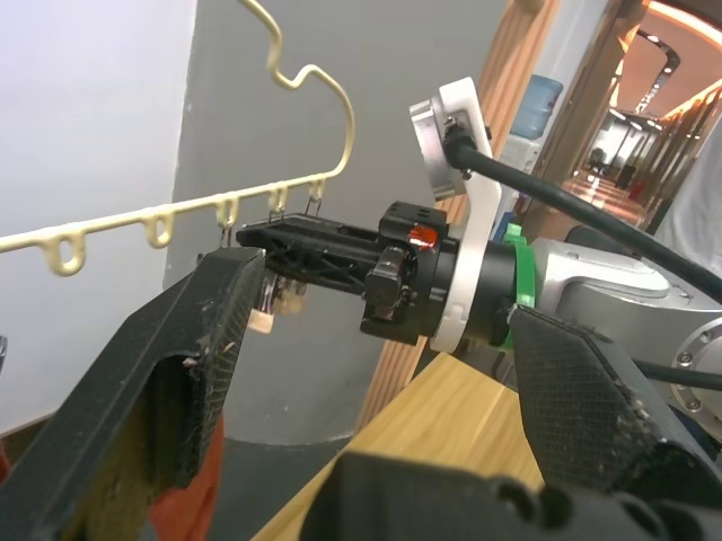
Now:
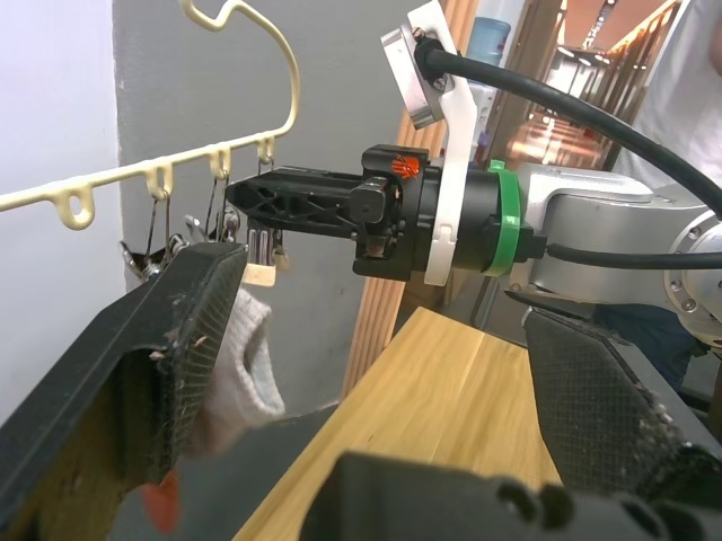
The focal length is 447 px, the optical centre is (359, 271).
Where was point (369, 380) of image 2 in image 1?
[385, 417]
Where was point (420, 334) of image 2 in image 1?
[440, 378]
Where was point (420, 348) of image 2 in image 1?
[438, 392]
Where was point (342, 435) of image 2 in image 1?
hidden
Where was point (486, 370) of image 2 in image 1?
[503, 423]
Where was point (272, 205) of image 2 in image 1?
moved
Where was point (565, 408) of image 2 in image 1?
on the gripper
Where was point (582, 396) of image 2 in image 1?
on the gripper
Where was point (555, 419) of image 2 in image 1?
on the gripper
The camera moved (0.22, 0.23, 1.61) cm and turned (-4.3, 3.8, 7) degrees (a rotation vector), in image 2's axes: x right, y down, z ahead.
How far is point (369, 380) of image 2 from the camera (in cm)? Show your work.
In image 1: (385, 417)
Lens distortion: small
Without the rotation = (385, 417) rotated by (4.3, -3.8, -7) degrees = (370, 378)
Parallax in y = 378 - 380 = -2 px, too small to triangulate
Depth: about 50.6 cm
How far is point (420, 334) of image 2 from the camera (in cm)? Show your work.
In image 1: (440, 378)
Lens distortion: small
Without the rotation = (440, 378) rotated by (4.3, -3.8, -7) degrees = (419, 334)
Parallax in x = 419 - 420 = -1 px, too small to triangulate
Depth: about 58.8 cm
